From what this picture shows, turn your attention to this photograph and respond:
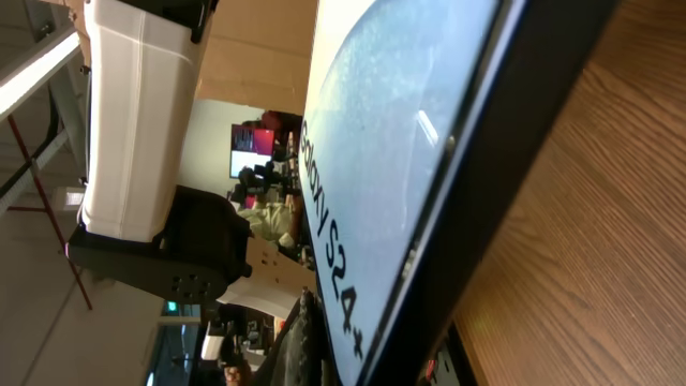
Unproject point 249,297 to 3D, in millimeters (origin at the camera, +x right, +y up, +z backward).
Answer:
(-92, -107, -351)

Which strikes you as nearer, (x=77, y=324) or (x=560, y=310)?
(x=560, y=310)

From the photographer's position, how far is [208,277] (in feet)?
1.009

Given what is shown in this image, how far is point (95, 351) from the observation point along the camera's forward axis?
11.043 feet

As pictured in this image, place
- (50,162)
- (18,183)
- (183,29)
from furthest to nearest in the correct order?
(50,162) → (18,183) → (183,29)

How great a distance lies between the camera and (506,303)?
411 mm

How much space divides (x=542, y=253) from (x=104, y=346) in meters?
4.279

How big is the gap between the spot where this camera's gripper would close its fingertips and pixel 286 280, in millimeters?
293

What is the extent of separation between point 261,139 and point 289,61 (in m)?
2.490

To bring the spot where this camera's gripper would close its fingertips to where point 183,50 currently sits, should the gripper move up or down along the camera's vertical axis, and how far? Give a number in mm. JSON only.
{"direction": "up", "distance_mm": 116}

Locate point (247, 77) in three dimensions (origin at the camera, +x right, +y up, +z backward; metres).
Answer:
(-0.211, 0.258, -0.787)

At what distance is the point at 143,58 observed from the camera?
197mm

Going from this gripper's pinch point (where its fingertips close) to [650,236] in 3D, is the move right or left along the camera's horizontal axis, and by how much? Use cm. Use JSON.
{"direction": "right", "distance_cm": 24.2}

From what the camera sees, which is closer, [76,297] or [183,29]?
[183,29]

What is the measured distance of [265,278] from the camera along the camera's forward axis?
0.356 meters

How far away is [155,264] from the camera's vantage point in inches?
11.27

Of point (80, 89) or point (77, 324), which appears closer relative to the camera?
point (80, 89)

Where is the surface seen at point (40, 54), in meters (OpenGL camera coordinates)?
(-2.078, 0.952, -2.389)

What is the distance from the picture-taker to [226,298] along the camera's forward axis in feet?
1.129

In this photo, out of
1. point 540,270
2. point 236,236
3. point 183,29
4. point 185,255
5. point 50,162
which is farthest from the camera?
point 50,162

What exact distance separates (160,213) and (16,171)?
11.879 ft

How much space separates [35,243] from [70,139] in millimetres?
1074

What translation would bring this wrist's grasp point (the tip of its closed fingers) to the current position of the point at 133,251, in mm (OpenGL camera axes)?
(-165, -13, -182)

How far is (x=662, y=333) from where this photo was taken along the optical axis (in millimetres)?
254

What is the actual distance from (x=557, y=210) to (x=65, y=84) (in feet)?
12.514

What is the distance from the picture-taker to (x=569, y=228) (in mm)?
337

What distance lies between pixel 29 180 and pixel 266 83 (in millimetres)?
3137
